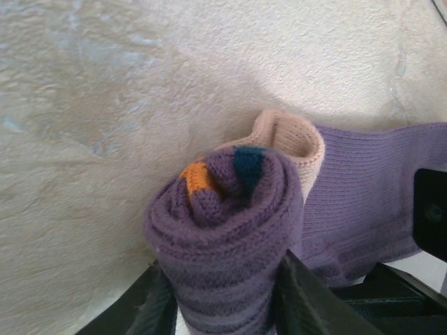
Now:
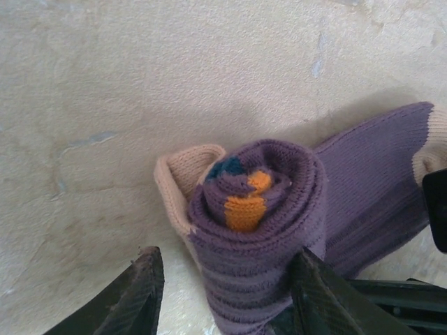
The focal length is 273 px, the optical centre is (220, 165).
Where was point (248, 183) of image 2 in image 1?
moved
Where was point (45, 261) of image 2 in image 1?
out of view
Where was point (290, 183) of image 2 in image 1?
moved
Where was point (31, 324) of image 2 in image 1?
out of view
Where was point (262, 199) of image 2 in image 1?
moved
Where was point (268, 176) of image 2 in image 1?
moved
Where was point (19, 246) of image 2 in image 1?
out of view
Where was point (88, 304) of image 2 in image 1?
on the gripper
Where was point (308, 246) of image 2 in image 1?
on the gripper
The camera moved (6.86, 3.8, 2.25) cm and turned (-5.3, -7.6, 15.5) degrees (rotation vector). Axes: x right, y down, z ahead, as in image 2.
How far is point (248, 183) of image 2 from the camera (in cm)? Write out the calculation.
Same point in image 1: it moved, so can't triangulate
Estimated depth ≈ 7.8 cm
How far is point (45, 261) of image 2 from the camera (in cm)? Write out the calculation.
Same point in image 1: out of view, so can't triangulate
Estimated depth ≈ 9.1 cm
